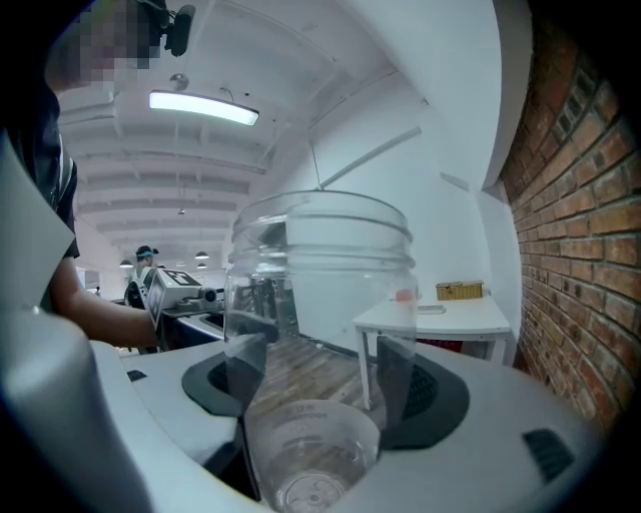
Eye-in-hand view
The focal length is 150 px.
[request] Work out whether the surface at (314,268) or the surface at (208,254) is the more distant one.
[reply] The surface at (208,254).
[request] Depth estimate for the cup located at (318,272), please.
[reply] 0.06 m.
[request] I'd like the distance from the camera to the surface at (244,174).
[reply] 3.22 m.
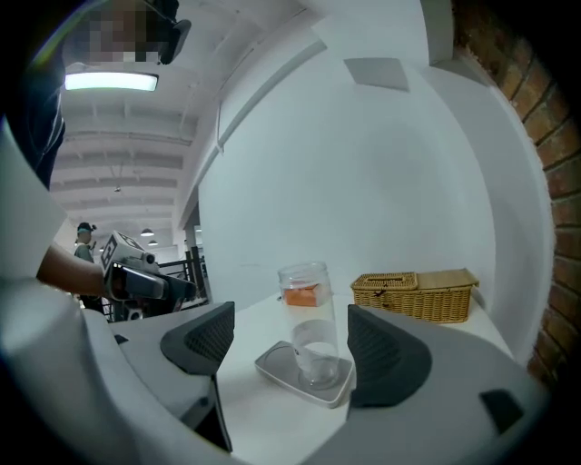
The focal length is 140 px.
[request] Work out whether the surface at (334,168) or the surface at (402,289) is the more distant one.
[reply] The surface at (334,168).
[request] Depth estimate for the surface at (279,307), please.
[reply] 0.53 m.
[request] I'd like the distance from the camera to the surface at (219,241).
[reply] 1.34 m.
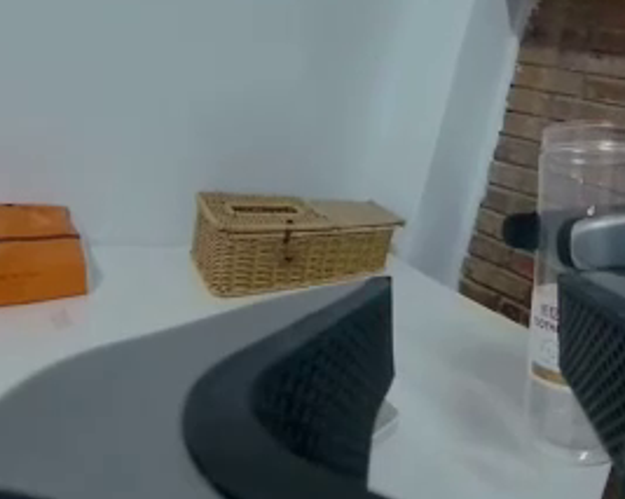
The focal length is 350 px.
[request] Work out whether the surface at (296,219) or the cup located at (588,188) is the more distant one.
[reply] The surface at (296,219).
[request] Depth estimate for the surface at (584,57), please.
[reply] 0.49 m.
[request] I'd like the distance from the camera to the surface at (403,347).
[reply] 0.47 m.
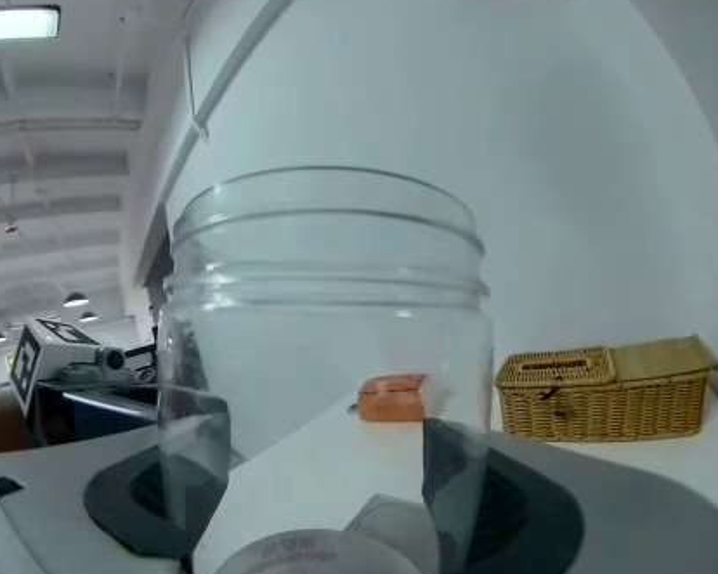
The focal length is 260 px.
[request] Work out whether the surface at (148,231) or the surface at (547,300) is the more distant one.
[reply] The surface at (148,231).
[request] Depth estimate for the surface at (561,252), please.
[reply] 0.41 m.
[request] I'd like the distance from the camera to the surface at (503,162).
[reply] 0.44 m.
